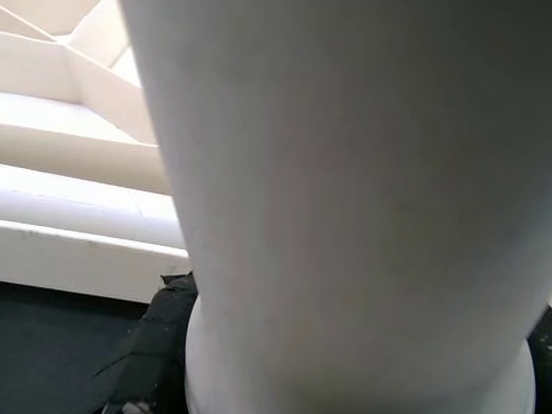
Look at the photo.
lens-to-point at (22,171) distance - 171 mm
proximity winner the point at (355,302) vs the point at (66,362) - the point at (355,302)
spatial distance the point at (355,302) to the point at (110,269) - 131 mm
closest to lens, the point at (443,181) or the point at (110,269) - the point at (443,181)
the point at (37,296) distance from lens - 168 mm
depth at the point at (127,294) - 173 mm
